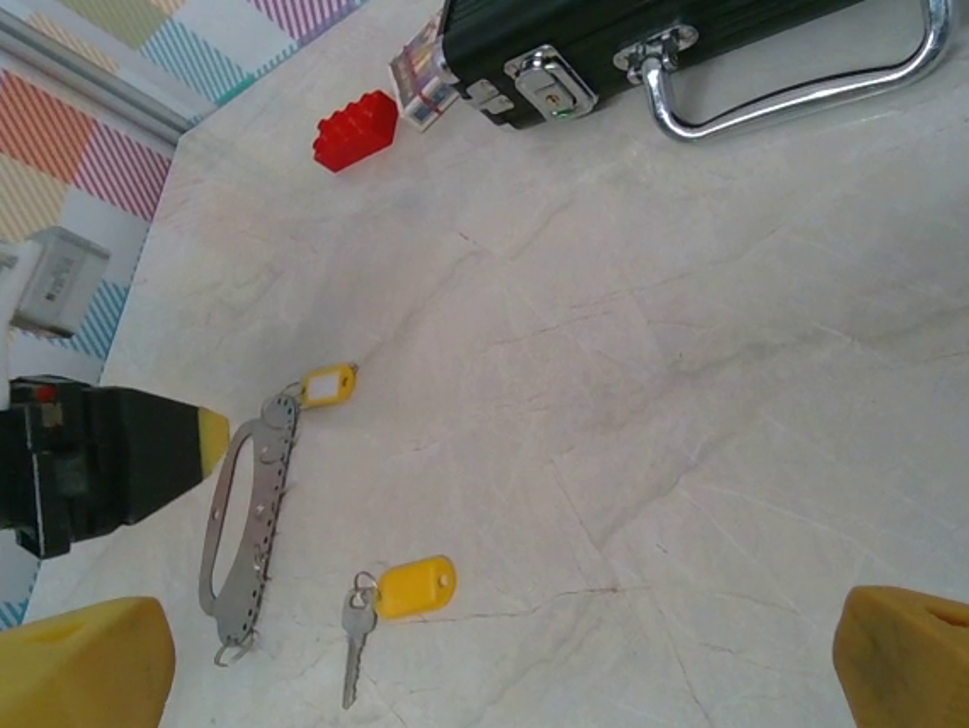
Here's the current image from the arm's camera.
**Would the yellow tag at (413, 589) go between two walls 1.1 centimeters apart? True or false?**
false

